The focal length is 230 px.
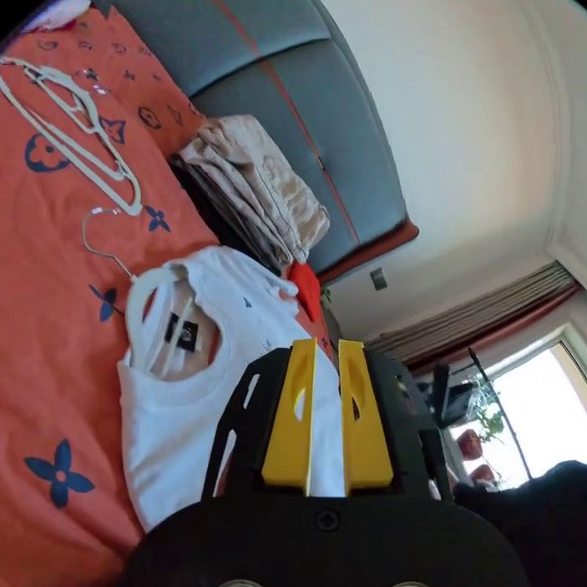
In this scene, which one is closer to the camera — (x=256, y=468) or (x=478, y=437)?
(x=256, y=468)

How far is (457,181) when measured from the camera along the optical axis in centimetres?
131.1

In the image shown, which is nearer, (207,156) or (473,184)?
(207,156)

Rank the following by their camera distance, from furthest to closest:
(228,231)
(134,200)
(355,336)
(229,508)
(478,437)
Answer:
1. (355,336)
2. (478,437)
3. (228,231)
4. (134,200)
5. (229,508)

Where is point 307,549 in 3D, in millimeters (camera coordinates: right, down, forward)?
(1, 54, 30)

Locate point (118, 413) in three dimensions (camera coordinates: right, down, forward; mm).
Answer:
(-168, 101, 167)

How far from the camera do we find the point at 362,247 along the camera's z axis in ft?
4.37

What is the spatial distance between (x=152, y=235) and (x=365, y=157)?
1.08 metres

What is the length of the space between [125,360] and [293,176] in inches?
25.97

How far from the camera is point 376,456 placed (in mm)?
56

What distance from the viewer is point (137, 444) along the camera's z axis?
15.2 centimetres

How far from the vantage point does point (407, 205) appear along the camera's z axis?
145.2cm

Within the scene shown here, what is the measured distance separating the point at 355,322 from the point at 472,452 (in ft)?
4.94

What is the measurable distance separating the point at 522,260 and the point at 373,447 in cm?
272.2

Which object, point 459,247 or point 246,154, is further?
point 459,247

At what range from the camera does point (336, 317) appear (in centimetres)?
202.4

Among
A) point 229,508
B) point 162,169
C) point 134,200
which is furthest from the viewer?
point 162,169

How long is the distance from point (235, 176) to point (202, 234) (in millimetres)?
142

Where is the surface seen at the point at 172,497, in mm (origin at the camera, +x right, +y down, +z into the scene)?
(-118, 174, 143)

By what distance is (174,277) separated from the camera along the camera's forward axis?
313mm

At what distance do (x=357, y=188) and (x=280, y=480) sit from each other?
4.171ft

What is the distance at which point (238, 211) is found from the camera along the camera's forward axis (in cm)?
53.4

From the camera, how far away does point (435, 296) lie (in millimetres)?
1896
